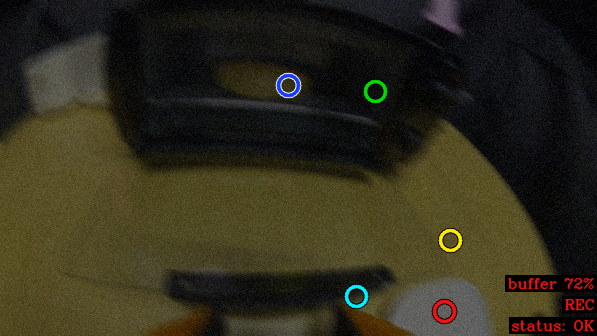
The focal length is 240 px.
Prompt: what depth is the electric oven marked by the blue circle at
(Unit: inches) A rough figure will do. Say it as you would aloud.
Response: Nine inches.

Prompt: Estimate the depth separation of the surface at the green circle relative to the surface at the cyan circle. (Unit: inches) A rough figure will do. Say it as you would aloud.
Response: Five inches.

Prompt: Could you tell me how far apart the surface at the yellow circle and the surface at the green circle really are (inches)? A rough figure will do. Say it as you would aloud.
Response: Eight inches.

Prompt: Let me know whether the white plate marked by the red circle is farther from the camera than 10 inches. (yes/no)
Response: No.

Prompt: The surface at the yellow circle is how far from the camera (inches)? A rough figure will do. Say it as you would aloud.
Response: Eight inches.

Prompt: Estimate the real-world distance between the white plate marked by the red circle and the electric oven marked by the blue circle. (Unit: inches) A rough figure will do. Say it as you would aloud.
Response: Eleven inches.

